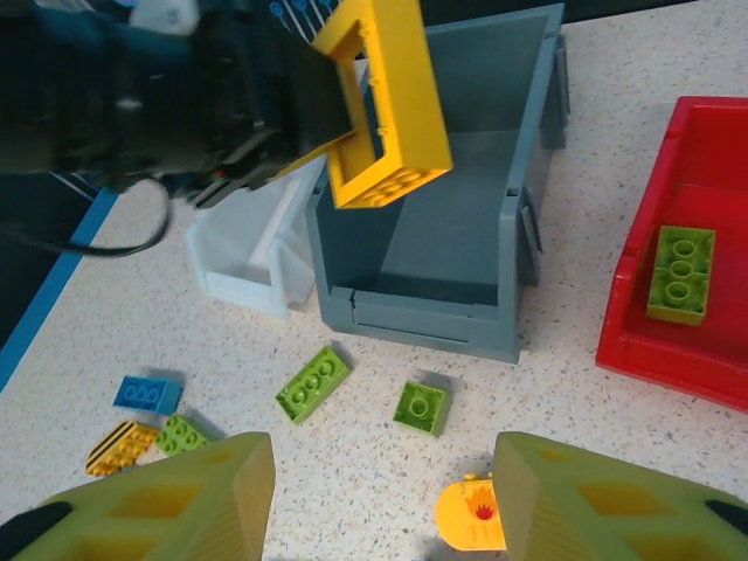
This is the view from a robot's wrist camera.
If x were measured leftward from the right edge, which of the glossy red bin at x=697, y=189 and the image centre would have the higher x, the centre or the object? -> The centre
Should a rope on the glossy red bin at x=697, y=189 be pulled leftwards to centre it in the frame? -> Yes
